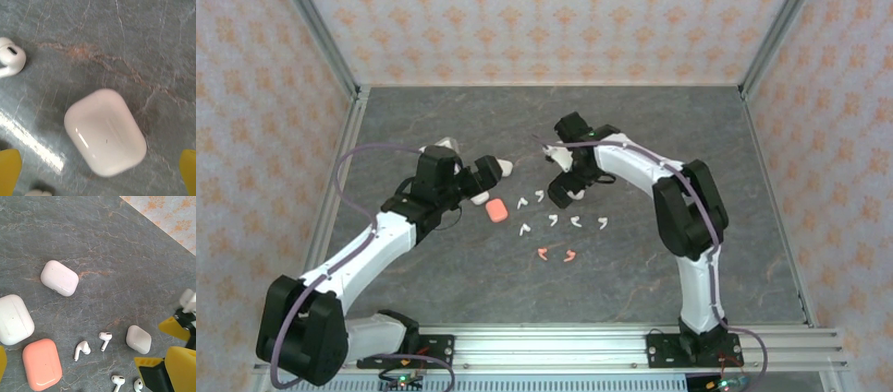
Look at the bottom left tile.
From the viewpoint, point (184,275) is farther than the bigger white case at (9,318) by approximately 0.375 m.
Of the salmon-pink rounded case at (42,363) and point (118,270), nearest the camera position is the salmon-pink rounded case at (42,363).
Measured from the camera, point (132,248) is 0.415 m away.
